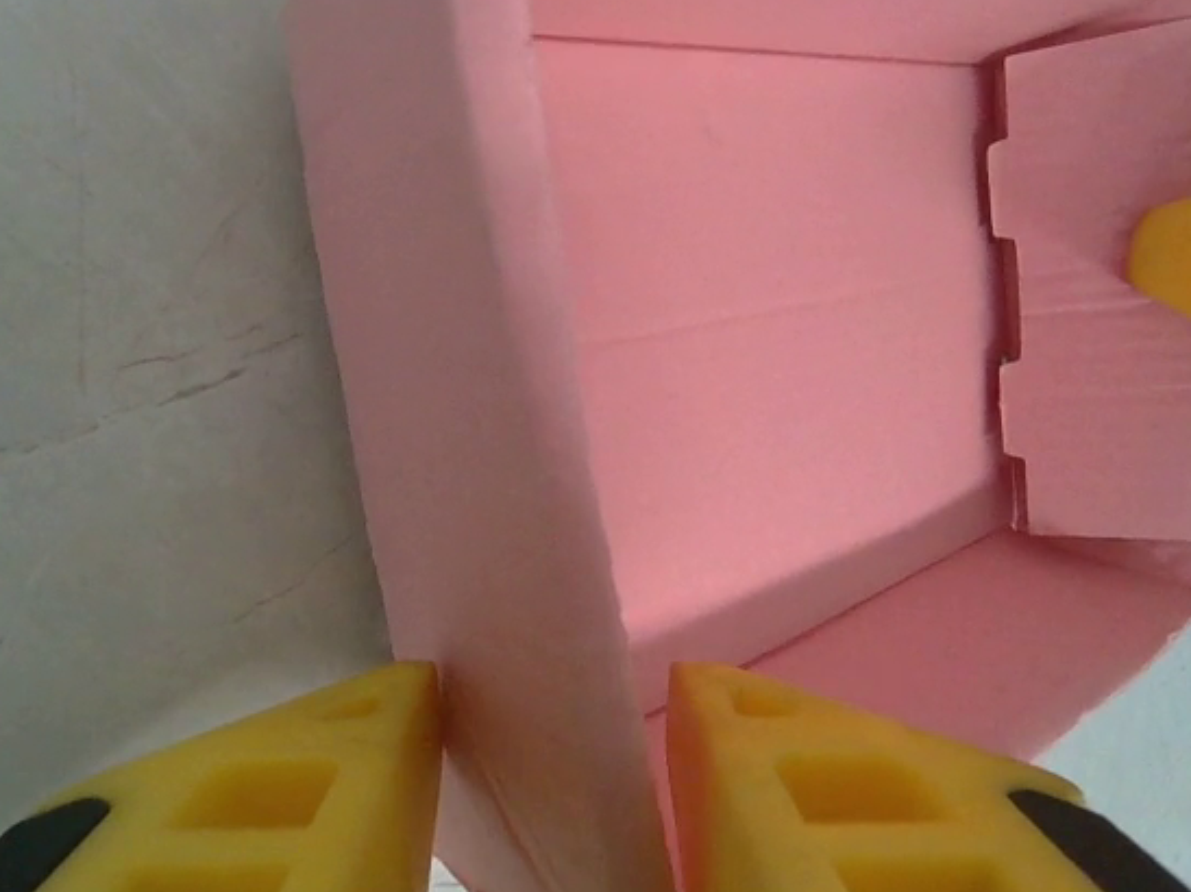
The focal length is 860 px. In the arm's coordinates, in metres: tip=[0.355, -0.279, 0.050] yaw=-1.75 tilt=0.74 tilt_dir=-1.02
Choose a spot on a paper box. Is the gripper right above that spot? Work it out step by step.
Paper box: pixel (669, 133)
Going straight down, the gripper lands at: (439, 647)
Offset right in the picture: about 0.036 m
Offset up in the picture: about 0.074 m
Picture right, in the arm's axes = (cos(yaw), sin(yaw)) = (cos(-1.75), sin(-1.75)) = (-0.178, -0.984)
Picture up, in the arm's axes = (-sin(yaw), cos(yaw)) = (0.984, -0.178)
Move = offset right * picture right + offset up * picture up = 0.036 * (-0.178, -0.984) + 0.074 * (0.984, -0.178) = (0.066, -0.049) m
Target = tip + move = (0.355, -0.279) + (0.066, -0.049) = (0.421, -0.328) m
Length of the move = sqrt(0.066^2 + (-0.049)^2) = 0.082 m
Lined up (within 0.02 m)? 0.082 >= 0.02, so no
